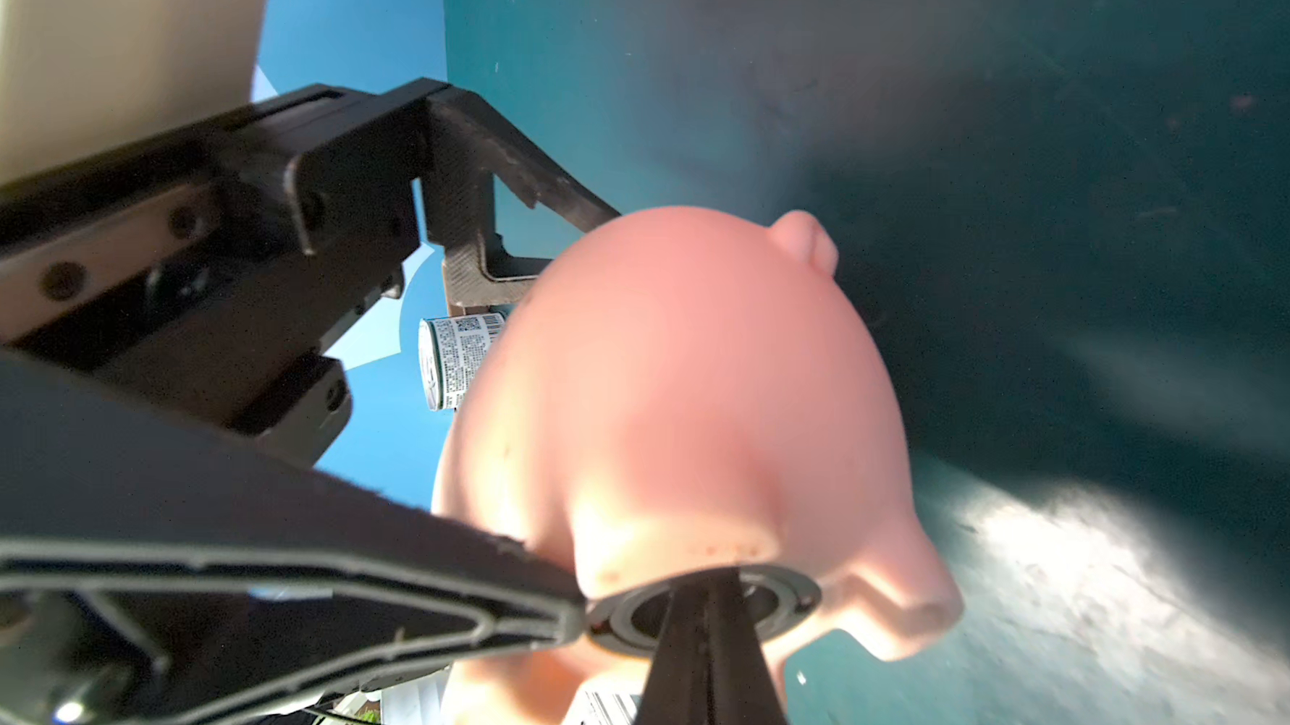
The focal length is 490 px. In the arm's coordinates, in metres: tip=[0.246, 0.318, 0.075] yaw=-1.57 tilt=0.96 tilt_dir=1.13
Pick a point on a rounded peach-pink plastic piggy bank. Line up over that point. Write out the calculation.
Rounded peach-pink plastic piggy bank: at (677, 432)
Where the gripper would land: (694, 607)
Gap right in the image ≈ 0.009 m (as if seen from straight overhead; perspective puts the point's pixel left of the landing spot)
Gap up in the image ≈ 0.037 m
Image right, in the arm's axes = (cos(yaw), sin(yaw)) = (cos(-1.57), sin(-1.57)) = (0.001, -1.000)
Image up, in the arm's axes = (-sin(yaw), cos(yaw)) = (1.000, 0.001)
Move = gap right * image right + gap up * image up = 0.009 * (0.001, -1.000) + 0.037 * (1.000, 0.001) = (0.037, -0.009) m
Goal = tip + move = (0.246, 0.318) + (0.037, -0.009) = (0.283, 0.309) m
Length of the move = sqrt(0.037^2 + (-0.009)^2) = 0.038 m
Lined up before the move (within 0.02 m)? 0.038 >= 0.02, so no
